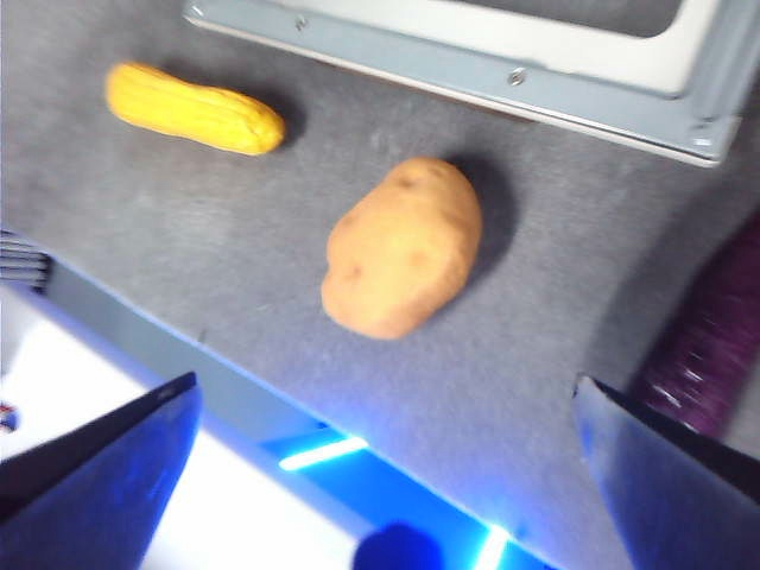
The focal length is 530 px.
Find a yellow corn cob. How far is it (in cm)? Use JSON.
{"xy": [196, 109], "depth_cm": 31.5}
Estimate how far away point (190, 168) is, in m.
0.361
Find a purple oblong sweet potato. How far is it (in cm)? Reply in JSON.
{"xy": [713, 344], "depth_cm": 20.1}
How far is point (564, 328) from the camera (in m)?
0.258
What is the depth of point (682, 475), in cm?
9.2
